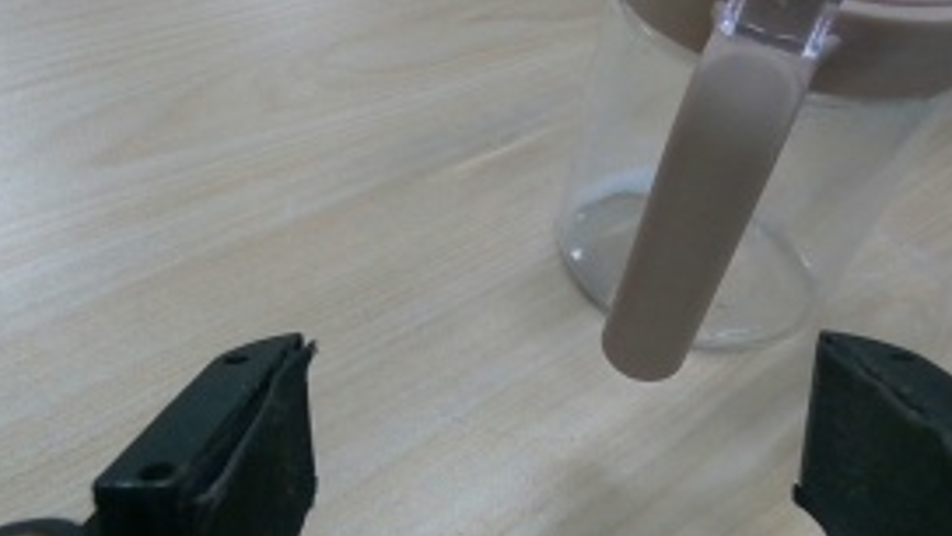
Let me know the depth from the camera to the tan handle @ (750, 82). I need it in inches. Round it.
Approximately 5 in.
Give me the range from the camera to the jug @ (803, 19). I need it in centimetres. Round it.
I'd estimate 12 cm.
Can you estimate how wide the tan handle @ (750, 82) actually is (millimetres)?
roughly 18 mm
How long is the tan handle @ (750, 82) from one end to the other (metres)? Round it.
0.07 m or so.
